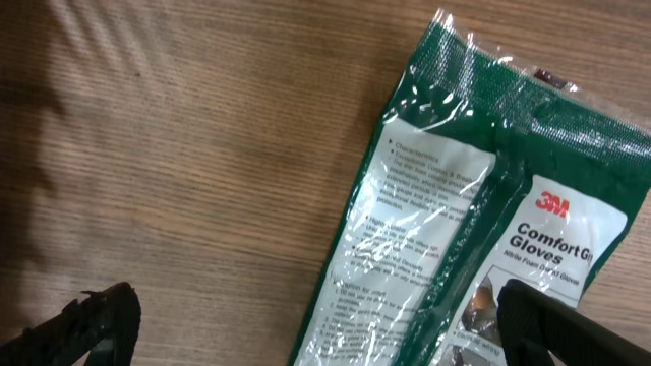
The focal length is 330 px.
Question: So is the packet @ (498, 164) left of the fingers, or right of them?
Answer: right

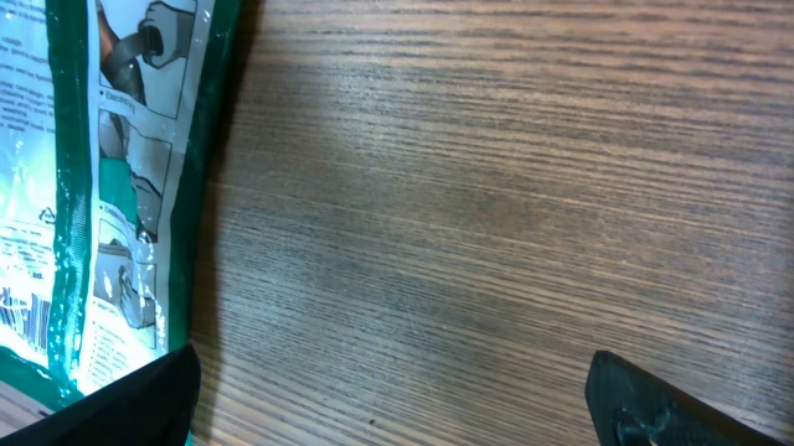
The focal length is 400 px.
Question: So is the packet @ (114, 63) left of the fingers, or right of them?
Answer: left

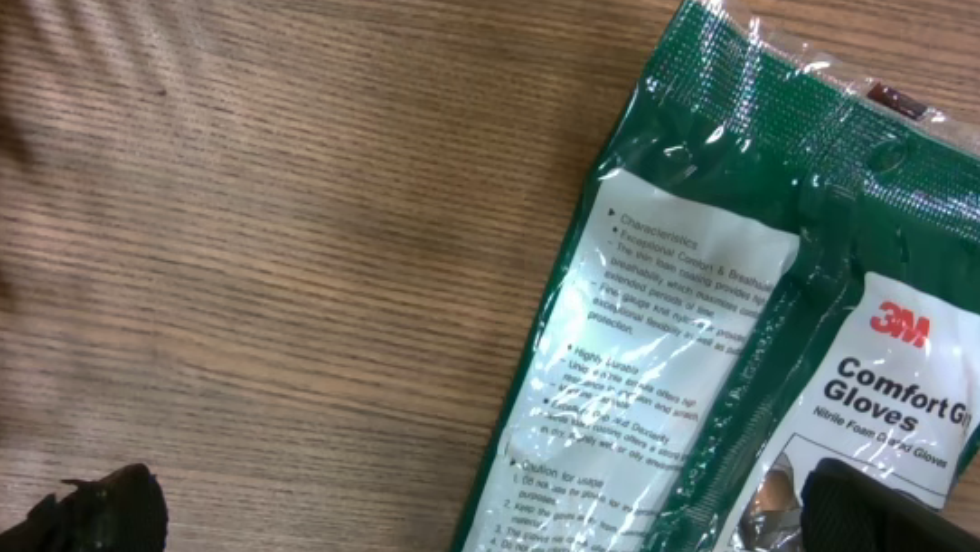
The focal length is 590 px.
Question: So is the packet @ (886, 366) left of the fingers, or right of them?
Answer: right

